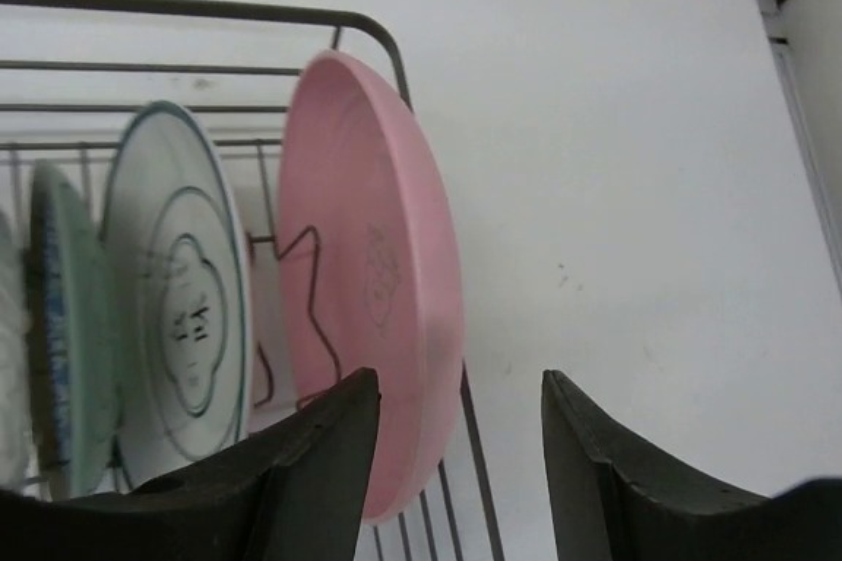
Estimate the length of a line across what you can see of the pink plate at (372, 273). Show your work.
Physical size ≈ 16.6 cm
Edge pixels: (350, 57), (392, 515)
Size in pixels = √((392 - 350)² + (515 - 57)²) = 460 px
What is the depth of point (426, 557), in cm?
34.7
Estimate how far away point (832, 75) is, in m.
0.596
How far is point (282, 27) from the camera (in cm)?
38.6
